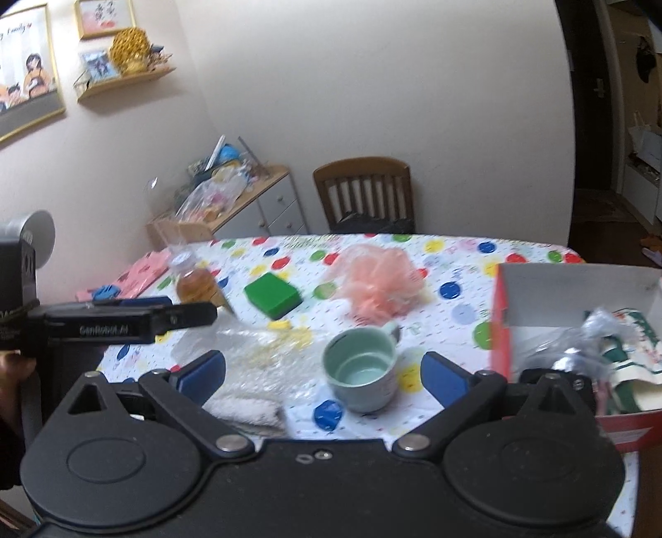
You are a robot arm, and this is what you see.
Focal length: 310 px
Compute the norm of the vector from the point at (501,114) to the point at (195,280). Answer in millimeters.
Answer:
approximately 1158 millimeters
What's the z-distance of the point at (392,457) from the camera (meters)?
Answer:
approximately 0.052 meters
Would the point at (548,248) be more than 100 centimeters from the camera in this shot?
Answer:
nope
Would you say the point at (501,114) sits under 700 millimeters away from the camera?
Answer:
nope
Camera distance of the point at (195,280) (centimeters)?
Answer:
approximately 40.6 centimeters
